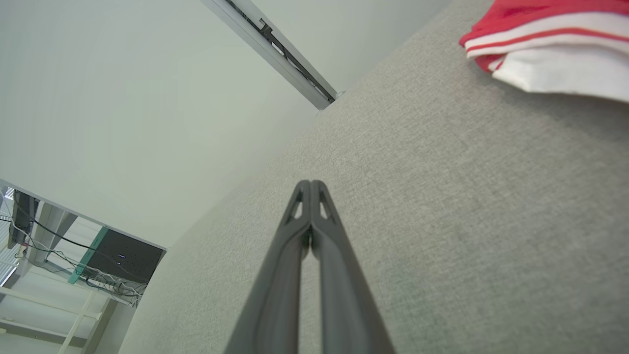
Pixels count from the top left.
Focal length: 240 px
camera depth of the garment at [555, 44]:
4.5 in
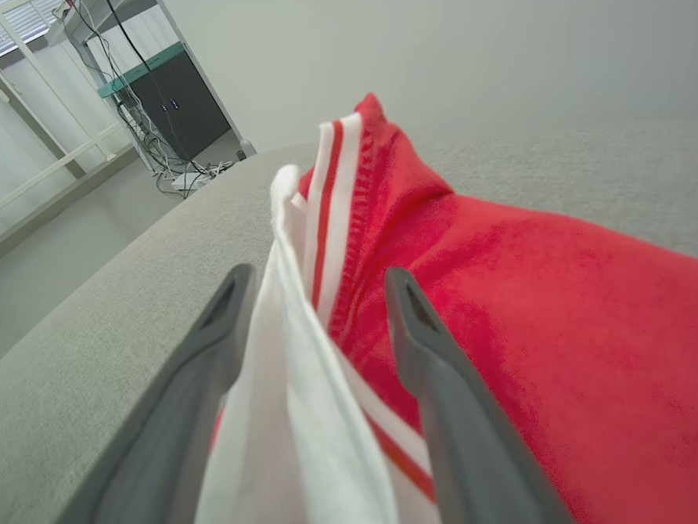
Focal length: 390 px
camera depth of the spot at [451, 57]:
22.4 in
